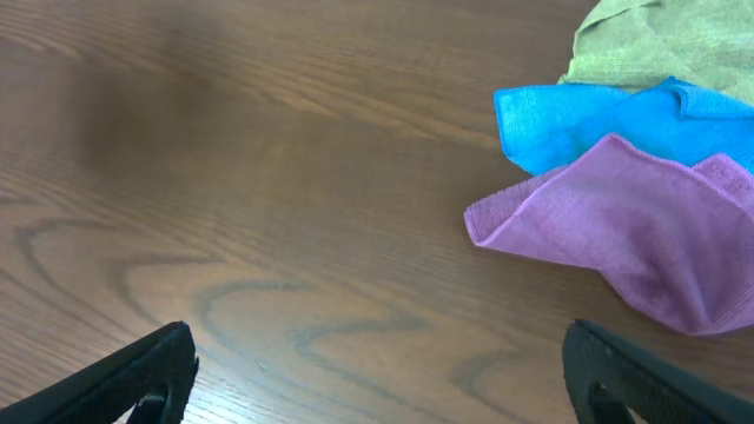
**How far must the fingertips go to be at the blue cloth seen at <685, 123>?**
0.382 m.

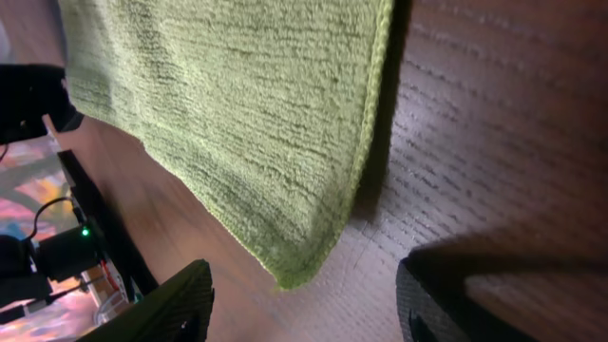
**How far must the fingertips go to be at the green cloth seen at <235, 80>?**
0.079 m.

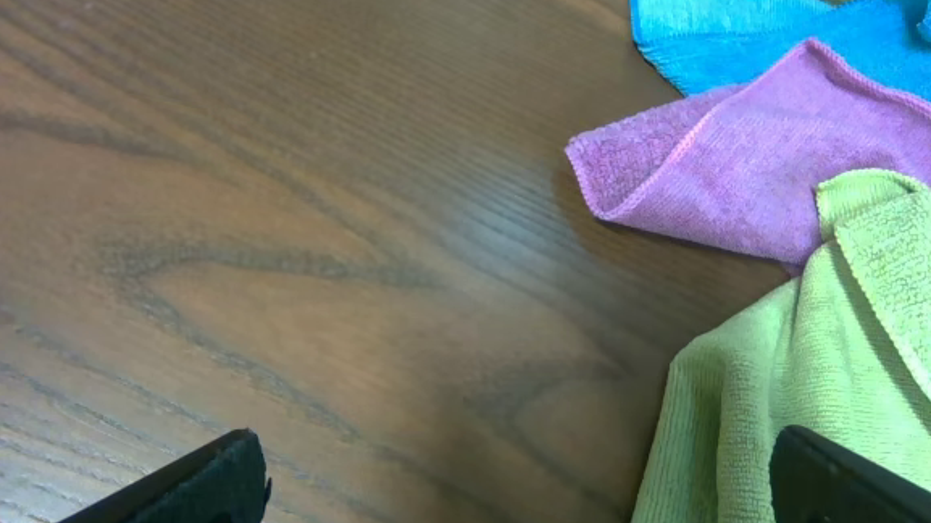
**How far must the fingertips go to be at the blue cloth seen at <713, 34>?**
0.289 m.

